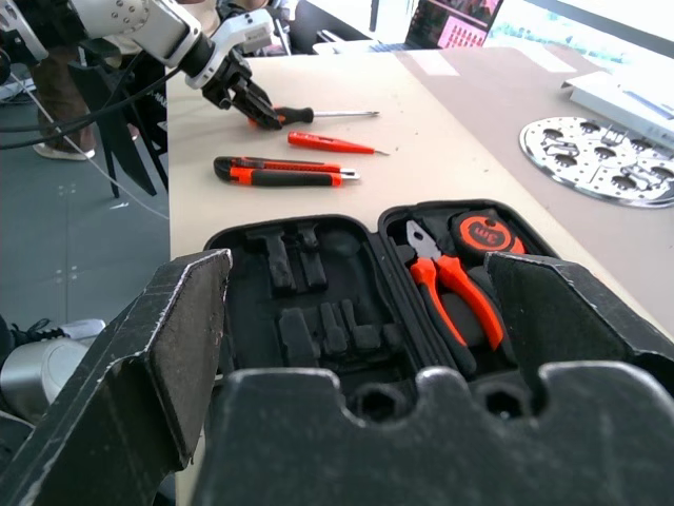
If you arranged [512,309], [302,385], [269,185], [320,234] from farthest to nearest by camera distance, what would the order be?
1. [269,185]
2. [320,234]
3. [512,309]
4. [302,385]

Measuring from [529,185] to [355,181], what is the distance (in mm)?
199

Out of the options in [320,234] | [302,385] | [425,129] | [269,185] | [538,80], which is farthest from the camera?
[538,80]

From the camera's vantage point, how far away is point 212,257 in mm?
91

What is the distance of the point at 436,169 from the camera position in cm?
49.0

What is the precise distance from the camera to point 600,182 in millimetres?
481

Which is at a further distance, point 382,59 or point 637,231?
point 382,59

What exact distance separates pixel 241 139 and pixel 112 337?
1.580ft

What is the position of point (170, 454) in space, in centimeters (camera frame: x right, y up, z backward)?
(-2.6, -3.3, -6.7)

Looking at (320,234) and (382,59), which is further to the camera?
(382,59)

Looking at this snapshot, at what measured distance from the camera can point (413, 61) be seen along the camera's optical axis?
2.414ft

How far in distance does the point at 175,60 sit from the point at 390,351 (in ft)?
1.223

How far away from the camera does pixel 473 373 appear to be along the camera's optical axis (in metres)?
0.279

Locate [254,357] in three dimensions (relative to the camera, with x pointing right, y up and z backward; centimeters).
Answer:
(-5.6, -7.6, -29.4)

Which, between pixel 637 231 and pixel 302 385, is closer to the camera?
pixel 302 385

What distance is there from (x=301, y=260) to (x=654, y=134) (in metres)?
0.523

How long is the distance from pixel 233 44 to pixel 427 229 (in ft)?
0.965

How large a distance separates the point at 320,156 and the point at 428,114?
19.5cm

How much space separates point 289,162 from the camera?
18.01 inches

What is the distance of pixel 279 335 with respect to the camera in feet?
0.978

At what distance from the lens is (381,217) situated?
0.373 m

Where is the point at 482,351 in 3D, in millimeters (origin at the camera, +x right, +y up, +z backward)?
(107, -73, -301)

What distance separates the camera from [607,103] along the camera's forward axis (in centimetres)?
60.3
